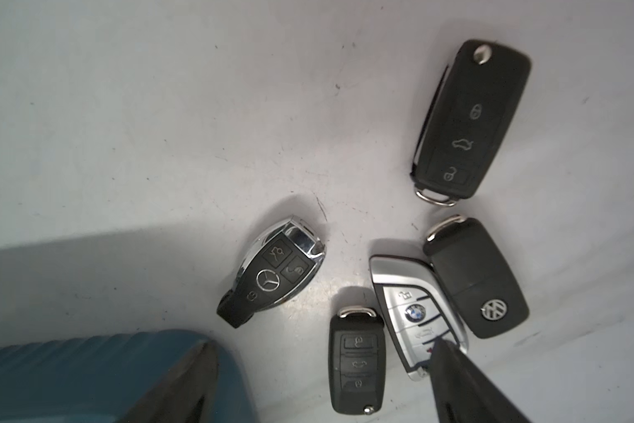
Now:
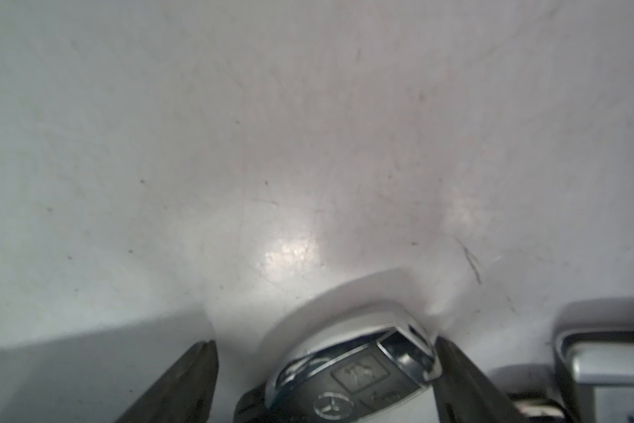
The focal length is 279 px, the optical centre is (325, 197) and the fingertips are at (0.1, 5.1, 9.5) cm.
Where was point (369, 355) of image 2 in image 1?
[280, 240]
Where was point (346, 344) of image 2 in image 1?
[268, 235]
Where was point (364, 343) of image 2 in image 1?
[278, 232]
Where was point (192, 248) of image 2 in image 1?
[180, 180]
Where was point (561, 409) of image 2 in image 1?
[375, 311]
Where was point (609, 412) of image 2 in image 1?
[394, 306]
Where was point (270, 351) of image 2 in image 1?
[225, 266]
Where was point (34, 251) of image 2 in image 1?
[95, 172]
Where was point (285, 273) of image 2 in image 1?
[227, 202]
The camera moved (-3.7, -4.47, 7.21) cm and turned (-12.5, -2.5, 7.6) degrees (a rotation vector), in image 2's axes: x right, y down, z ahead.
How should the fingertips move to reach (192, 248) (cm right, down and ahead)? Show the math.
Same point in image 1: (180, 180)
Lens distortion: small
Corrected for the turn = (180, 180) rotated by (12.5, 2.5, -7.6) degrees = (186, 137)
Shift in y = 137 − 248 = -111 px
Pixels from centre = 137 − 197 = -60 px
Depth = (focal length × move down − pixels from centre × move ahead) / shift = (279 × (-4.47) − (-60) × 7.21) / (-111) = (-1247.13 − (-432.6)) / (-111) = -814.53 / (-111) = 7.3 cm
Right of the camera = (x − centre x) × depth / focal length = (192 − 325) × 7.3 / 279 = -3.5 cm
Down from the camera = (y − centre y) × depth / focal length = (248 − 197) × 7.3 / 279 = 1.3 cm
From the fingertips = (right, down, depth) − fingertips = (-3.5, 1.3, 7.3) − (0.1, 5.1, 9.5) = (-3.6, -3.8, -2.2) cm
If I closed now, would that point be between the fingertips? no
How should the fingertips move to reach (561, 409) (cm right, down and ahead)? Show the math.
Same point in image 1: (375, 311)
Lens distortion: small
Corrected for the turn = (375, 311) rotated by (12.5, 2.5, -7.6) degrees = (394, 238)
Shift in y = 238 − 409 = -171 px
Pixels from centre = 238 − 197 = 41 px
Depth = (focal length × move down − pixels from centre × move ahead) / shift = (279 × (-4.47) − 41 × 7.21) / (-171) = (-1247.13 − 295.61) / (-171) = -1542.74 / (-171) = 9.0 cm
Right of the camera ≈ 7.6 cm
Down from the camera ≈ 6.4 cm
From the fingertips = (right, down, depth) − fingertips = (7.6, 6.4, 9.0) − (0.1, 5.1, 9.5) = (7.5, 1.3, -0.5) cm
If I closed now, would that point be between the fingertips? no
